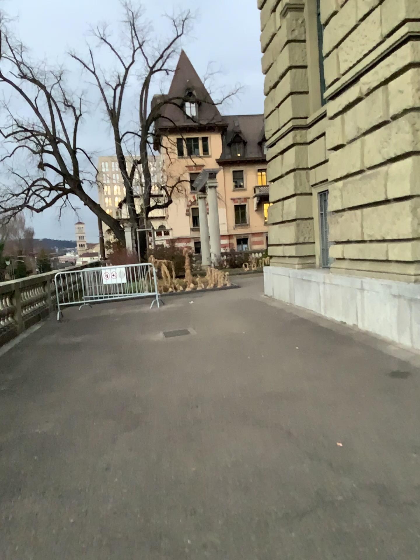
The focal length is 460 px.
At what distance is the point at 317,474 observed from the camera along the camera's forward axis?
2.75m

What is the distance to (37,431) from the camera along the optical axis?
386cm

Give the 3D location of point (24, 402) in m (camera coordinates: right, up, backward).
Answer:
(-1.83, -1.28, -4.59)

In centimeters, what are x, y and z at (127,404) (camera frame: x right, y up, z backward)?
(-76, -121, -427)

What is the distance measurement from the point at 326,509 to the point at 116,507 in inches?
45.9

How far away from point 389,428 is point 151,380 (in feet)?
8.21

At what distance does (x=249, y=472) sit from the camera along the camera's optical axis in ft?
9.36

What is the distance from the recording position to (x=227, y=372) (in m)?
4.98

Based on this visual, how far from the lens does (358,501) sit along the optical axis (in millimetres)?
2459

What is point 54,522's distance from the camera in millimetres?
2555

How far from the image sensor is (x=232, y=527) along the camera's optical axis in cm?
234

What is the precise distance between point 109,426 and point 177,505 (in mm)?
1388

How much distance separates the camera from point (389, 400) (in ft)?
12.5

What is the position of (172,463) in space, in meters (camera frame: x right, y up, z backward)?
(-0.24, -1.26, -3.07)

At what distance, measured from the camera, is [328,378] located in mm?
4477
